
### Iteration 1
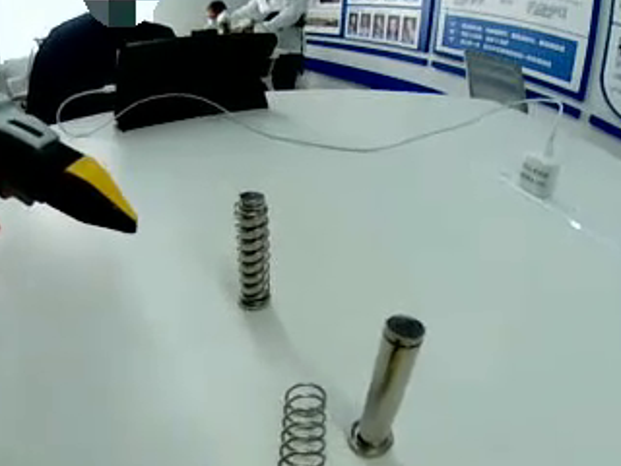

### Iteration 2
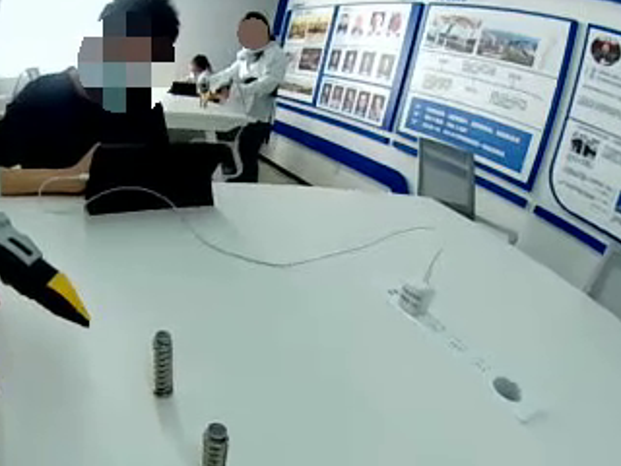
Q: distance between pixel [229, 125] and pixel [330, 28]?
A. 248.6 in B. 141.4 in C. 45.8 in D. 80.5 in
D. 80.5 in
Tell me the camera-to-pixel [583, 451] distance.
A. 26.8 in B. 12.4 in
B. 12.4 in
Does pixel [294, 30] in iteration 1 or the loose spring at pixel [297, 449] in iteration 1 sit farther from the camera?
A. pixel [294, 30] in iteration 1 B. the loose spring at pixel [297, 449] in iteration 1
A. pixel [294, 30] in iteration 1
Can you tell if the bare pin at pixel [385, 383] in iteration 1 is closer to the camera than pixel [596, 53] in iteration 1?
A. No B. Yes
B. Yes
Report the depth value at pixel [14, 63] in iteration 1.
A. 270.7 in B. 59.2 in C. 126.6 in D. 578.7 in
C. 126.6 in
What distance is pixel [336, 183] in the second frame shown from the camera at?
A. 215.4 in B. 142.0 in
B. 142.0 in
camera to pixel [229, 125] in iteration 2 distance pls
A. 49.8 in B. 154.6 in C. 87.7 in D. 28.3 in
C. 87.7 in
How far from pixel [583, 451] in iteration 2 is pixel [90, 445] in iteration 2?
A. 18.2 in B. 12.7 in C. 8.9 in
A. 18.2 in
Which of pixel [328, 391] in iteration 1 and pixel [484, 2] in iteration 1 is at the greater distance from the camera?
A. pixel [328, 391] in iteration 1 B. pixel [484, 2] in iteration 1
B. pixel [484, 2] in iteration 1
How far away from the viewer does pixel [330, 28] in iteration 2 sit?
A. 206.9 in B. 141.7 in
B. 141.7 in
